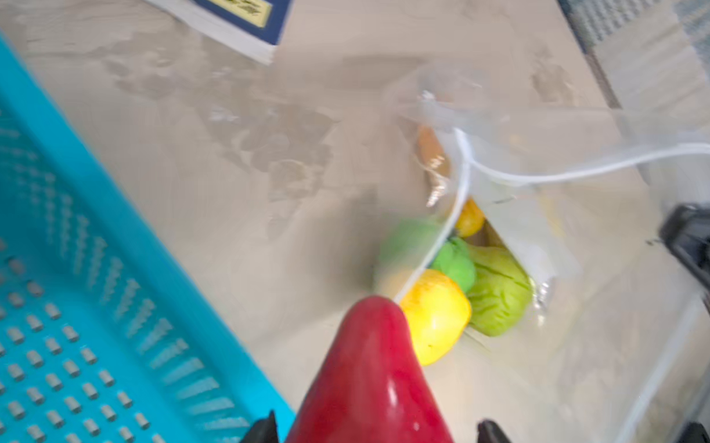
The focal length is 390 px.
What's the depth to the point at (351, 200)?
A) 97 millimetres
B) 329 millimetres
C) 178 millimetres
B)
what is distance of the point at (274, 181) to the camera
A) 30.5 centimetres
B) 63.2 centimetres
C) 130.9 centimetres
A)
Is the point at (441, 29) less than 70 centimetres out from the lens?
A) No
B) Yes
B)
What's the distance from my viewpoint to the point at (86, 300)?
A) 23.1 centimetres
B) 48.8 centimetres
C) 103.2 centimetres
A)
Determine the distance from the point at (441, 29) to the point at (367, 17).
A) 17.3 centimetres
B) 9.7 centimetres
B)
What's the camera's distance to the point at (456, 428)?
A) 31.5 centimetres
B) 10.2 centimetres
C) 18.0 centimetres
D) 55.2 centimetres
A)
